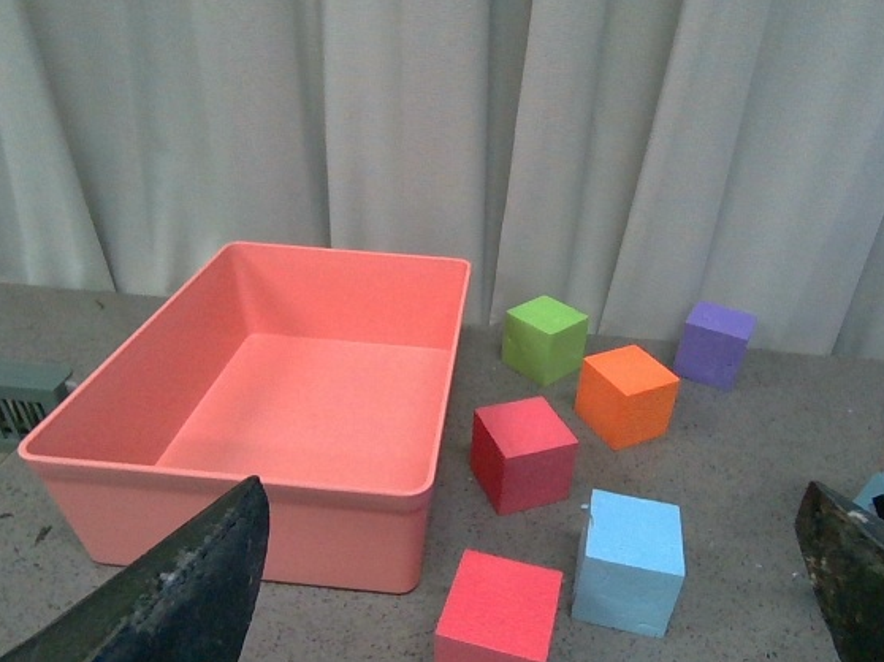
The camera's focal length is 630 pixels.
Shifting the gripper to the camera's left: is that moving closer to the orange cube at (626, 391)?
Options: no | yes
no
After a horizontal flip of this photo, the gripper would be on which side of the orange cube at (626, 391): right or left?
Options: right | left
right
